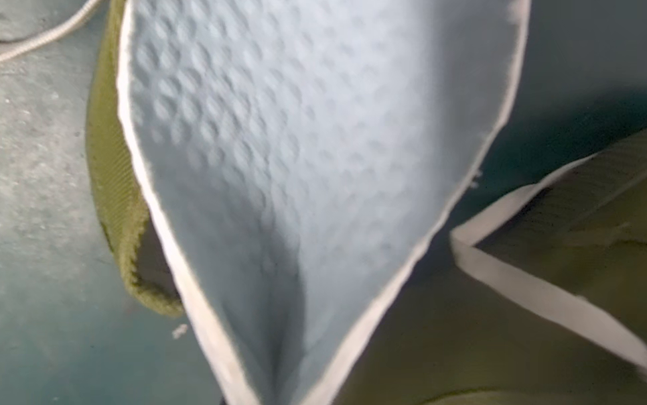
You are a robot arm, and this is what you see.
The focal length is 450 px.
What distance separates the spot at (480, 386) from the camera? Somewhere near 175 mm.
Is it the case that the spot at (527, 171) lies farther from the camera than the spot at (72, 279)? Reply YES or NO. YES
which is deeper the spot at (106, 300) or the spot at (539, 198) the spot at (539, 198)
